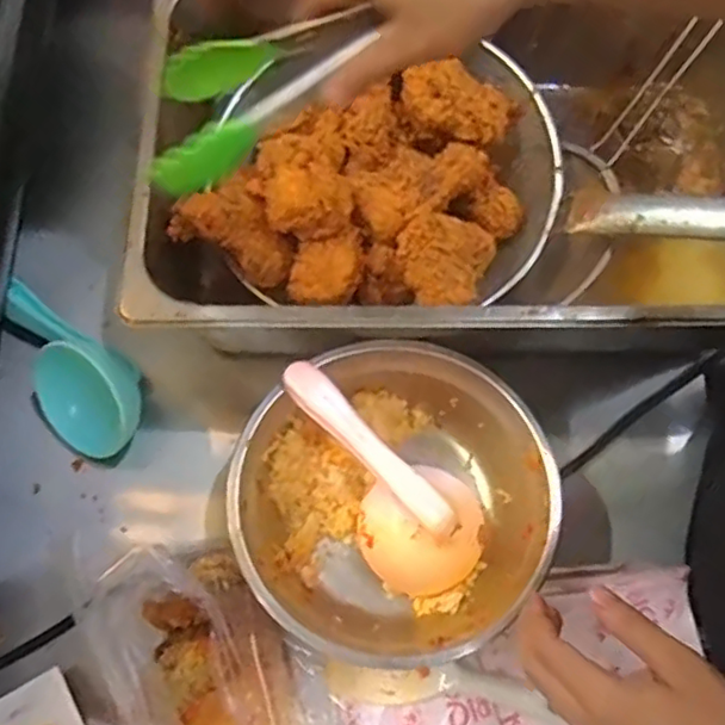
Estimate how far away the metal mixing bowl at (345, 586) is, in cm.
53.9
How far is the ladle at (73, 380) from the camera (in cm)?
57.9
